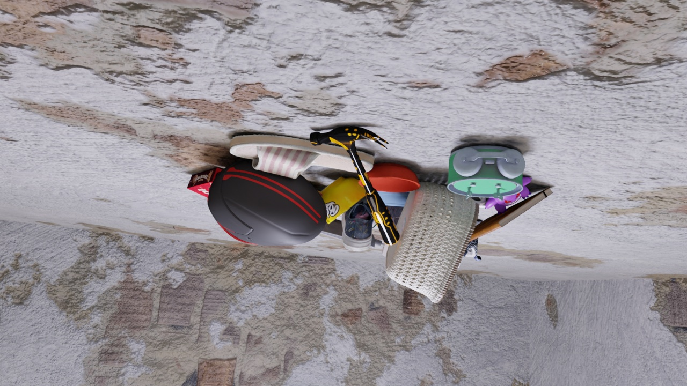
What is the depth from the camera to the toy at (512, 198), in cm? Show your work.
Opposite edges: (485, 208), (531, 179)
True span parallel to the image plane ~ 10.7 cm
Span in the image = sqrt((531 - 485)**2 + (208 - 179)**2) = 54 px
Focal length ~ 490 px
Distance from the camera = focal length * true span / span in the image = 490 * 10.7 / 54 = 97.1 cm
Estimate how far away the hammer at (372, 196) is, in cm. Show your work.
Opposite edges: (314, 131), (395, 243)
True span parallel to the image plane ~ 24.7 cm
Span in the image = sqrt((395 - 314)**2 + (243 - 131)**2) = 138 px
Distance from the camera = focal length * true span / span in the image = 490 * 24.7 / 138 = 87.7 cm
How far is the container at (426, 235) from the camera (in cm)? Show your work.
Opposite edges: (445, 186), (402, 285)
True span parallel to the image plane ~ 23.0 cm
Span in the image = sqrt((445 - 402)**2 + (285 - 186)**2) = 108 px
Distance from the camera = focal length * true span / span in the image = 490 * 23.0 / 108 = 104.4 cm
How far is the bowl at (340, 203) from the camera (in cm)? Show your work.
Opposite edges: (326, 219), (365, 190)
True span parallel to the image plane ~ 10.6 cm
Span in the image = sqrt((365 - 326)**2 + (219 - 190)**2) = 49 px
Distance from the camera = focal length * true span / span in the image = 490 * 10.6 / 49 = 106.0 cm
